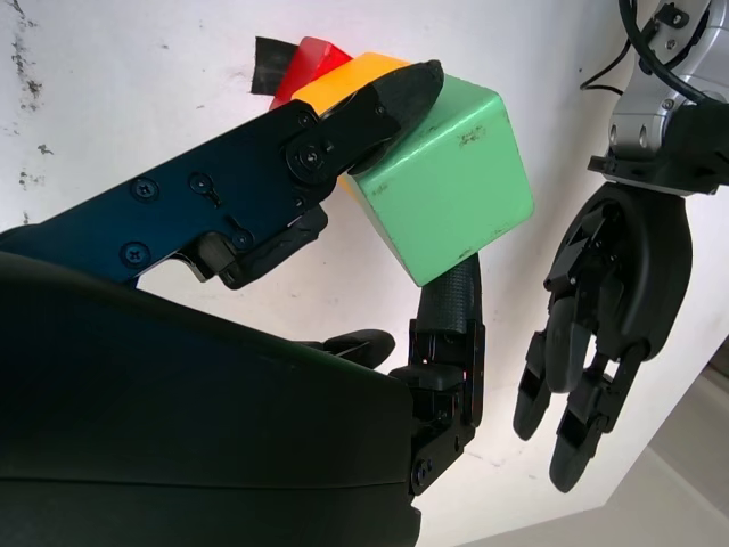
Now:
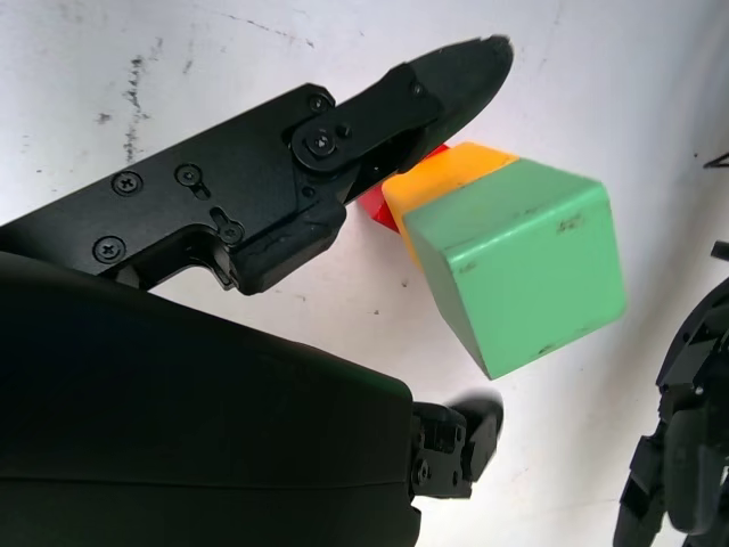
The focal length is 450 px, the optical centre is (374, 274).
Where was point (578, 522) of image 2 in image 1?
[487, 405]
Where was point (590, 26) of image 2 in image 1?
out of view
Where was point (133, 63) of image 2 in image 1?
out of view
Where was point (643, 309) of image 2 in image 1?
[536, 218]
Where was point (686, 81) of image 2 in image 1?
[568, 7]
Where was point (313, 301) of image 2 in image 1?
hidden
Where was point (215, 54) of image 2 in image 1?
out of view
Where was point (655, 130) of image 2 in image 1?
[543, 53]
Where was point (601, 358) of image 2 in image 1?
[503, 263]
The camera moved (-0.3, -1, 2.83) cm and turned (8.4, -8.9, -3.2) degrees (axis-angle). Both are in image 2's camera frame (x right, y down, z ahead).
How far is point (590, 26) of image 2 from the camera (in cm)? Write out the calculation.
Match in image 1: out of view, so can't triangulate
Estimated depth ≈ 25.0 cm
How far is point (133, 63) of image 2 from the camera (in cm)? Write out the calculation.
Match in image 1: out of view, so can't triangulate
Estimated depth ≈ 21.0 cm
